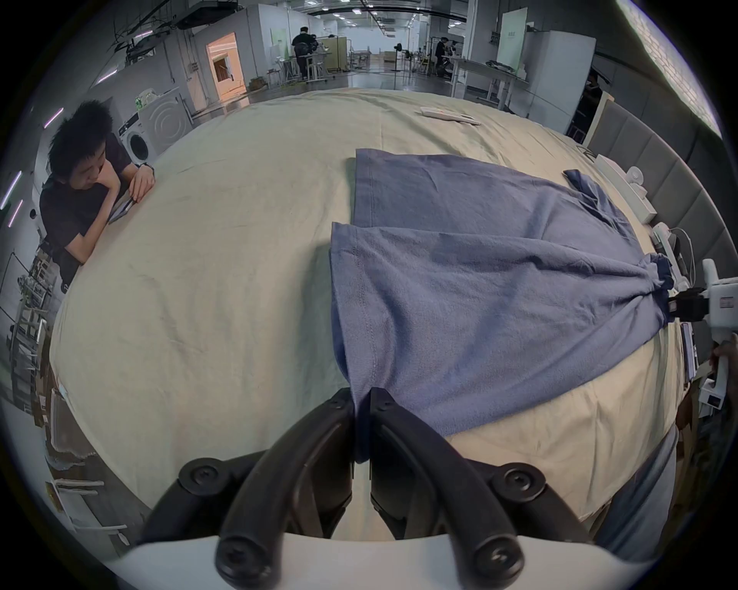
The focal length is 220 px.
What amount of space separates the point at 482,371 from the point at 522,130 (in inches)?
30.44

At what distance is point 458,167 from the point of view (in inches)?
9.89

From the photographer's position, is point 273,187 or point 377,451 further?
point 273,187

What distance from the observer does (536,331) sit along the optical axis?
5.56 inches

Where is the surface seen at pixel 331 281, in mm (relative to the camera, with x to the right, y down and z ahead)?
(-30, -12, 171)

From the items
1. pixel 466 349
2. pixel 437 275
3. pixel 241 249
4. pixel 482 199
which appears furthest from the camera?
pixel 482 199

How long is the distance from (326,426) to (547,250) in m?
0.237

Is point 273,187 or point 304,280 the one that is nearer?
point 304,280

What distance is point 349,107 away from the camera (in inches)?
16.84

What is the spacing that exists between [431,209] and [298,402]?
213 millimetres

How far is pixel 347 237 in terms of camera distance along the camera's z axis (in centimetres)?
17.1

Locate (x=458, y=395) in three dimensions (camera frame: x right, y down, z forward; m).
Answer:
(0.058, 0.065, 0.125)

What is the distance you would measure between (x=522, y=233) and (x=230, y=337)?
0.305 m

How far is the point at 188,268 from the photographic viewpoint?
18.2 centimetres

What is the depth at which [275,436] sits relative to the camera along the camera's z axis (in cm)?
11.6

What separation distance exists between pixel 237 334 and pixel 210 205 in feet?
0.698

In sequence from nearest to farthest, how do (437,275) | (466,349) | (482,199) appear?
(466,349)
(437,275)
(482,199)

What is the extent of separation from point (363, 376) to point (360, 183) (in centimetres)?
20.9

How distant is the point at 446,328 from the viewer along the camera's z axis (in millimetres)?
144

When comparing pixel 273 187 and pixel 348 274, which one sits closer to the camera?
pixel 348 274

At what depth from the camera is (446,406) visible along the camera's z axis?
0.122 metres

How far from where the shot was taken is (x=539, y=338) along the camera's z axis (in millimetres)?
139

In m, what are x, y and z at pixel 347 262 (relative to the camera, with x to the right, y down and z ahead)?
(-0.016, -0.024, 0.159)
